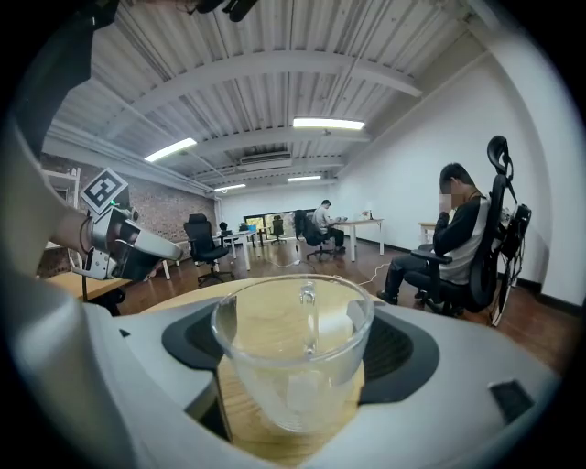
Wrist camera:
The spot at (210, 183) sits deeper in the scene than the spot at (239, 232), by 1.77 m.
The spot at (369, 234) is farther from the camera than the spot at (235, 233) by 1.02 m.
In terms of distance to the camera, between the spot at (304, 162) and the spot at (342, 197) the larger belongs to the spot at (342, 197).
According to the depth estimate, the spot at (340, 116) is 2.15 m from the camera.
